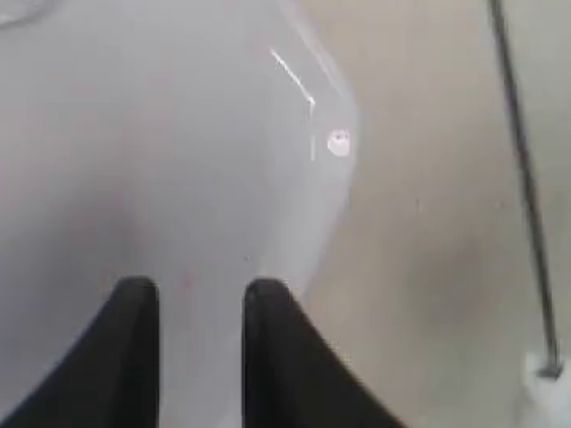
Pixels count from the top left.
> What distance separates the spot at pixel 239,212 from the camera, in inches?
approx. 9.7 inches
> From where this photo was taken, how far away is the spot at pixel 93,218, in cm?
approx. 19.8 centimeters
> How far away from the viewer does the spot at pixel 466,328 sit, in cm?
approx. 39.8 centimeters
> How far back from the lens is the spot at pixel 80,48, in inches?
approx. 7.4 inches
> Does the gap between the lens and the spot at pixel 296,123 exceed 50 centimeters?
no
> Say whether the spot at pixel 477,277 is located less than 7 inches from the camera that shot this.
no
